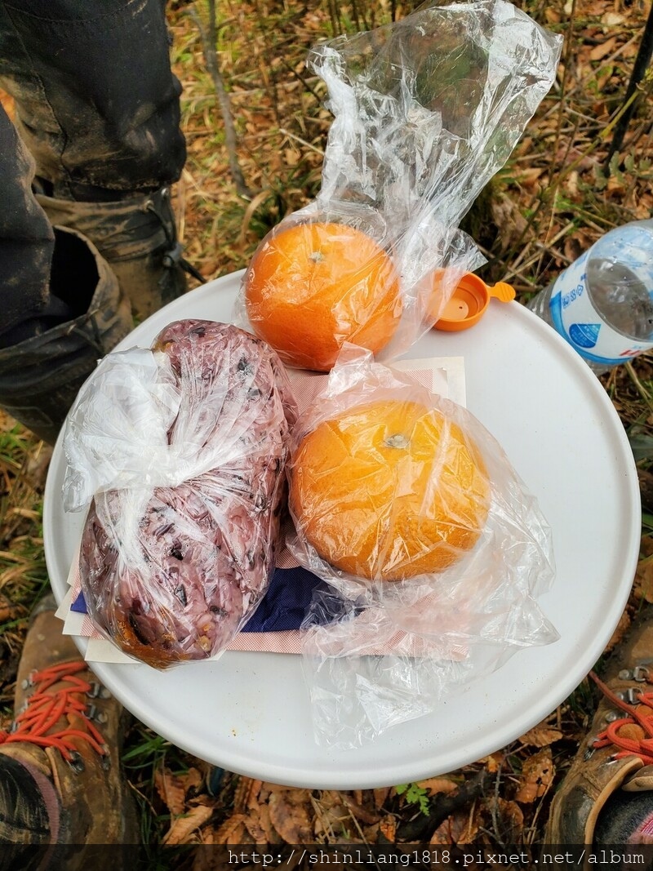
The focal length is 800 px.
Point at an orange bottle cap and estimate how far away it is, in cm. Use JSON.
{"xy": [471, 302], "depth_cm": 39.2}
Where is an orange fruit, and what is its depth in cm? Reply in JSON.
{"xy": [388, 491], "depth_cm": 28.3}
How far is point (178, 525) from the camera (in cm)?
27.4
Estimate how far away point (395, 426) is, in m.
0.29
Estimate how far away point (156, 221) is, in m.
0.51
